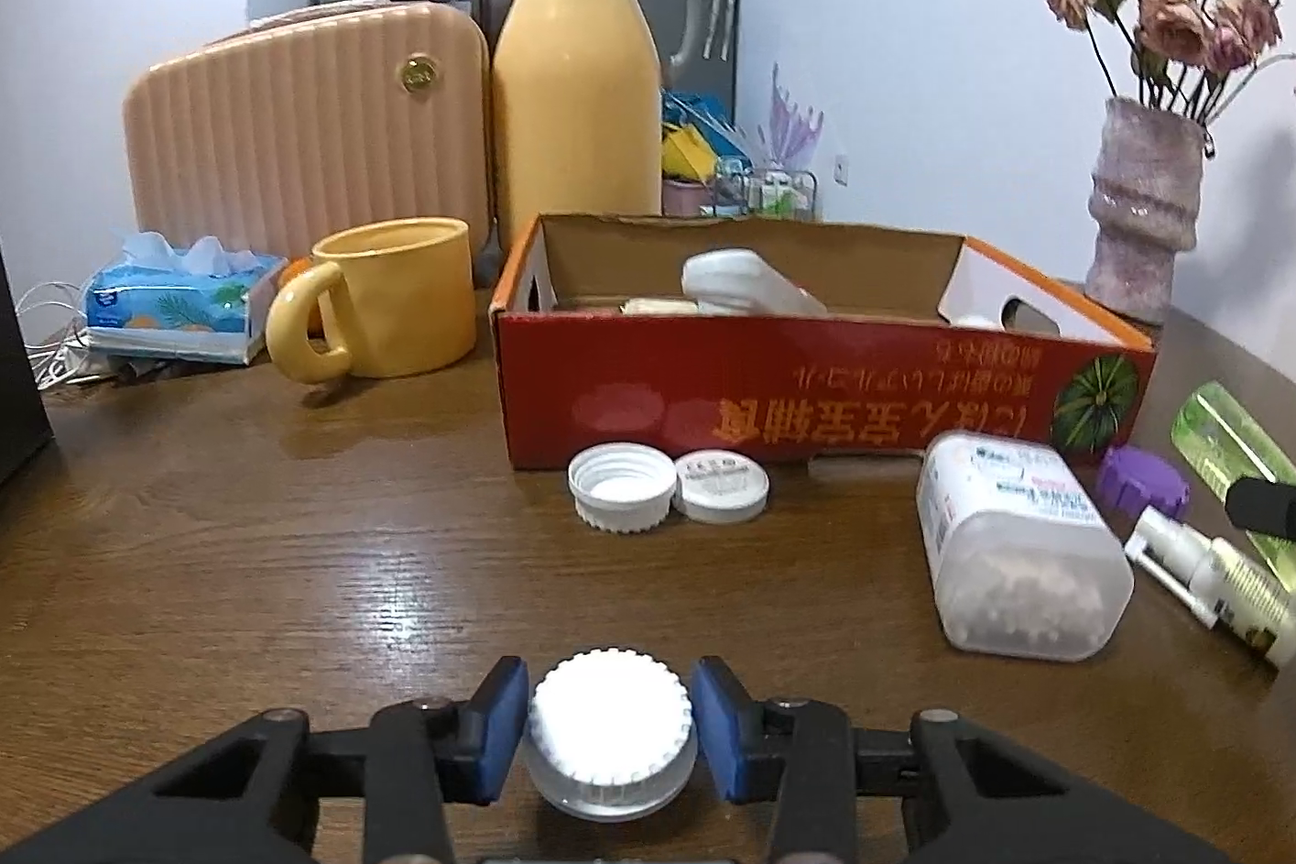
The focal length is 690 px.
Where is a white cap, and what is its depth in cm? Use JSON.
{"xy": [719, 486], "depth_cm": 26.4}
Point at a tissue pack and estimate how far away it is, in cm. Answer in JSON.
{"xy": [201, 300], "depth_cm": 37.5}
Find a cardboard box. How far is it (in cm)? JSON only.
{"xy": [877, 379], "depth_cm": 26.9}
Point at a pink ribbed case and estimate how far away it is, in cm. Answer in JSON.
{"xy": [277, 139], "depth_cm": 42.3}
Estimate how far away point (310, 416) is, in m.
0.341
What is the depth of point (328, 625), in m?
0.213
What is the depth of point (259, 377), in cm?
39.1
